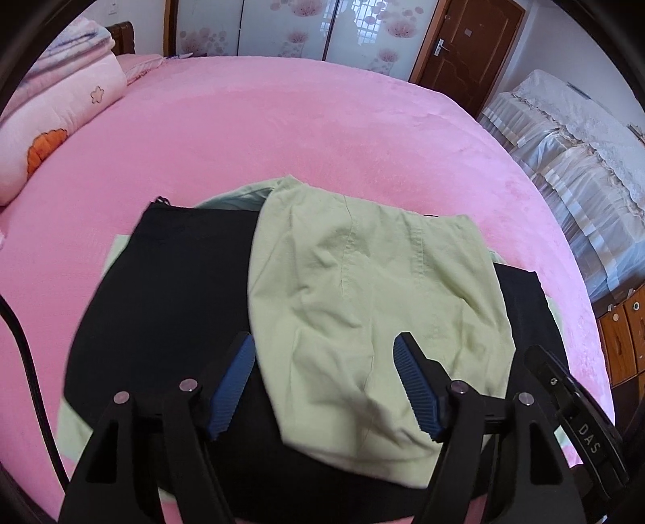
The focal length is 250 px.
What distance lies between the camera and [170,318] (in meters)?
0.16

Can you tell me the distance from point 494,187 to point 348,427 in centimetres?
56.6

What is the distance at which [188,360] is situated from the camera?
0.499 ft

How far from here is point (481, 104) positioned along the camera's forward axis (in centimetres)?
183.7

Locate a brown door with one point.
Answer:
[471, 44]

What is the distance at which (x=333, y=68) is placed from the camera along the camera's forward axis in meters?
0.85

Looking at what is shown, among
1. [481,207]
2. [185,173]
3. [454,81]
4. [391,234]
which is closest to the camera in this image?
[391,234]

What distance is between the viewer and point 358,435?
5.18 inches

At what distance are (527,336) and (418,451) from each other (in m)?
0.21

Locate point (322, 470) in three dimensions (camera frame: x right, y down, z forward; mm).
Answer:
(1, 126, 122)

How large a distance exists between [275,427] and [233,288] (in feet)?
0.35

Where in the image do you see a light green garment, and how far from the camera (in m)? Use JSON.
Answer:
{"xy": [363, 290], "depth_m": 0.200}

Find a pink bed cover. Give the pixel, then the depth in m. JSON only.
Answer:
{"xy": [281, 133], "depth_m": 0.379}

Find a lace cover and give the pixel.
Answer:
[572, 141]

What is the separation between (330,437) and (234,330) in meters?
0.10

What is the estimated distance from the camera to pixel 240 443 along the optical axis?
127 millimetres

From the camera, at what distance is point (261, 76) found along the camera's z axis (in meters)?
0.62

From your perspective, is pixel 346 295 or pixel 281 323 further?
pixel 346 295

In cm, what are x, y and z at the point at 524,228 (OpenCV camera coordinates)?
(41.7, -9.3, 37.5)

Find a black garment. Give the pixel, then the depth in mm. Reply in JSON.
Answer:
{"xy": [169, 282], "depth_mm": 179}

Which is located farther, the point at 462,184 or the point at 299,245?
the point at 462,184

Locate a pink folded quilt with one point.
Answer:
(60,117)

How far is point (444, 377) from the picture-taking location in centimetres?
7.8
